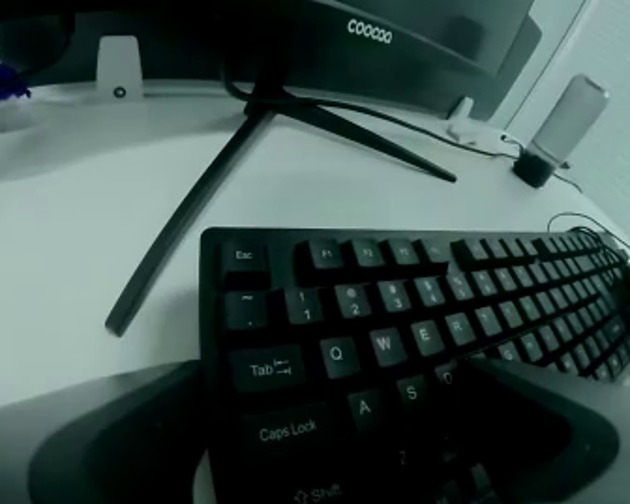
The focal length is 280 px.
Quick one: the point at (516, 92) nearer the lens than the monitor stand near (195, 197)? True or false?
false
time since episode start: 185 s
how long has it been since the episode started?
185 s
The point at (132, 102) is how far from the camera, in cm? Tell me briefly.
The point at (132, 102) appears at a camera distance of 21.6 cm.
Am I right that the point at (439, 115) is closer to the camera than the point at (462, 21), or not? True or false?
false
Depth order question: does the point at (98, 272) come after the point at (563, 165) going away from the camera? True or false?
false
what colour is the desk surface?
white
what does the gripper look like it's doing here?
it seems to be reaching toward a keyboard on a desk, maybe to press a key or move it.
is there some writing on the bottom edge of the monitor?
yes, there is
